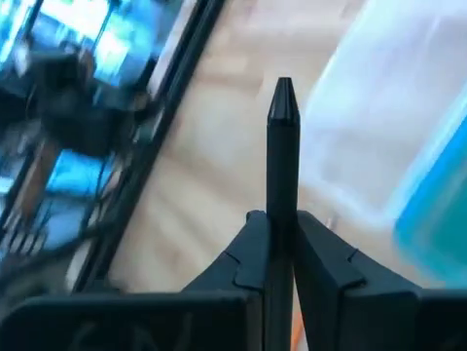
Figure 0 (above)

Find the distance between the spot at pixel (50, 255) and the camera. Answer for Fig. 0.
~0.575 m.
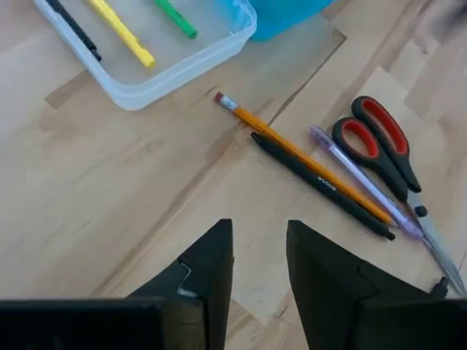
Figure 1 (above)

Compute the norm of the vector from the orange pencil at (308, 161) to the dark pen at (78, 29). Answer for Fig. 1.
~0.214 m.
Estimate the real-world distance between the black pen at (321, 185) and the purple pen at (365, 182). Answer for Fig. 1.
~0.045 m.
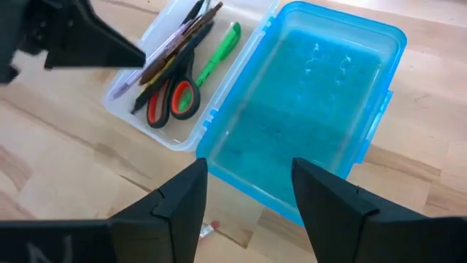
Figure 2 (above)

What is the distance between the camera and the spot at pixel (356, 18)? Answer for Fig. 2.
~0.256 m.
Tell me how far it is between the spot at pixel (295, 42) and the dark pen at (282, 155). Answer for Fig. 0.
~0.358 m.
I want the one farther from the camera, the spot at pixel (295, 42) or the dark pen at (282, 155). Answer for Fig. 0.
The spot at pixel (295, 42).
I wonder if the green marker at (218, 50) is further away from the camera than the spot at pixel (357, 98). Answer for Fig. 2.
Yes.
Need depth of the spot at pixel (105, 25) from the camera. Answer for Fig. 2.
~0.205 m.
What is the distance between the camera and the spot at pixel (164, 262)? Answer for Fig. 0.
~0.467 m.
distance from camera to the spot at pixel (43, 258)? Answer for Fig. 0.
~0.571 m.
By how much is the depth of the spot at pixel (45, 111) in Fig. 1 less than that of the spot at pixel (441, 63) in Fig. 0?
0.035 m.
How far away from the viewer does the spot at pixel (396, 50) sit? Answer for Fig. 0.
~0.290 m.
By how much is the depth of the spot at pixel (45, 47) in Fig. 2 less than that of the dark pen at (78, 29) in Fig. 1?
0.063 m.
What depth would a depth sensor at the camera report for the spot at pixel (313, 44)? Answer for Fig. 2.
~0.282 m.
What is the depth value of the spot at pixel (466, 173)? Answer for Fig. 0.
~0.216 m.
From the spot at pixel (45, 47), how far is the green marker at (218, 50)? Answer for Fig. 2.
~0.172 m.
